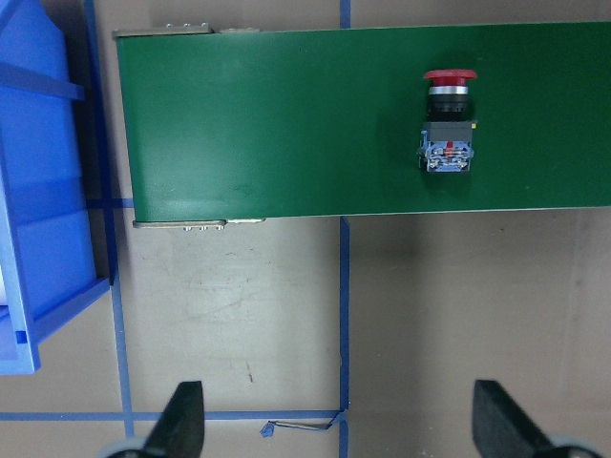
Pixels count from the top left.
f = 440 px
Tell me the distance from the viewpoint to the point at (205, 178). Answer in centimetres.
approx. 37.4 cm

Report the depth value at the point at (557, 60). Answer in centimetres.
approx. 35.7 cm

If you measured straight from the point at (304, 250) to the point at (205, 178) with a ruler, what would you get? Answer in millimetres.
approx. 132 mm

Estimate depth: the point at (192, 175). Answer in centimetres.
approx. 37.3 cm

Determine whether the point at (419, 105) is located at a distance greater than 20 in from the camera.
no

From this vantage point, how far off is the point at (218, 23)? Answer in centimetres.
approx. 41.5 cm

